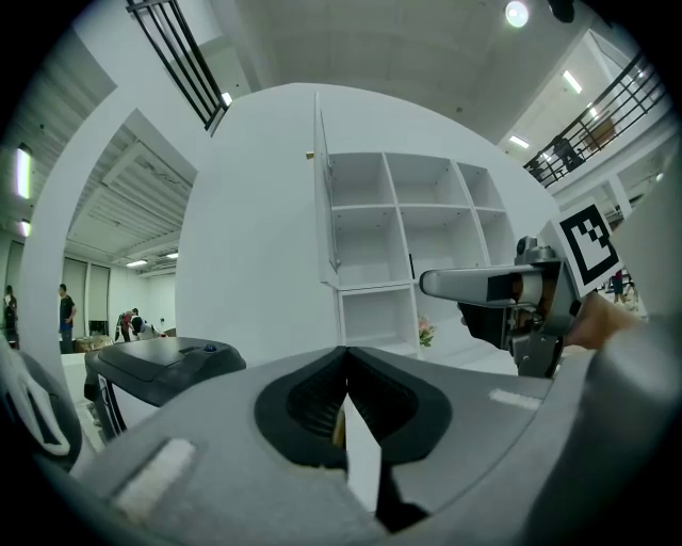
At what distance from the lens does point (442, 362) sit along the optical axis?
73.2 cm

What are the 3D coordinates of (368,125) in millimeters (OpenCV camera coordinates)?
(203, -1145, 1001)

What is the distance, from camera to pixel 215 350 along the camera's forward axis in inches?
17.02

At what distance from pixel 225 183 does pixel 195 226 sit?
375 millimetres

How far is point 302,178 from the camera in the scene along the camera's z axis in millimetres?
918

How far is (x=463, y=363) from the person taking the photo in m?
0.724

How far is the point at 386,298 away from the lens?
0.783 m

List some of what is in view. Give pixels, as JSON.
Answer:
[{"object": "door", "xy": [322, 192]}]

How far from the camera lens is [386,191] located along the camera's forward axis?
0.705 metres

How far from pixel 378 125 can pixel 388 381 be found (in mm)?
1553

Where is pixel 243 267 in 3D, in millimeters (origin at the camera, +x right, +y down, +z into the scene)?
(-563, -21, 833)

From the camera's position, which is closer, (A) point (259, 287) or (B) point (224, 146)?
(A) point (259, 287)

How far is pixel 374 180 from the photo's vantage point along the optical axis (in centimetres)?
85.4

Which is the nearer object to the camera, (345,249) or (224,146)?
(345,249)

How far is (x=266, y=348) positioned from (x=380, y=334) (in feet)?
1.968

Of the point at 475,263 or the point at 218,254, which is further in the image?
the point at 218,254

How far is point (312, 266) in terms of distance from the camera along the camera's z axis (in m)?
0.831

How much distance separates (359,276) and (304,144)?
3.357 ft
